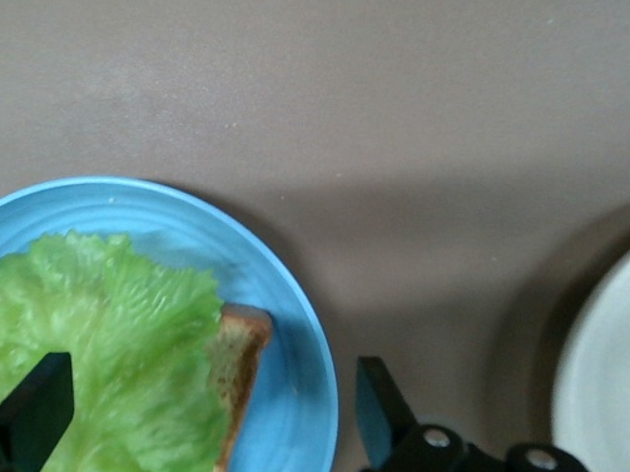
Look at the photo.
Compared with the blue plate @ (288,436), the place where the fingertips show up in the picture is higher.
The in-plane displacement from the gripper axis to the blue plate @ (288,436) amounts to 30 millimeters to the right and 70 millimeters down.
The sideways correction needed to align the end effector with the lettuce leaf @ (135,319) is 38 millimeters to the left.
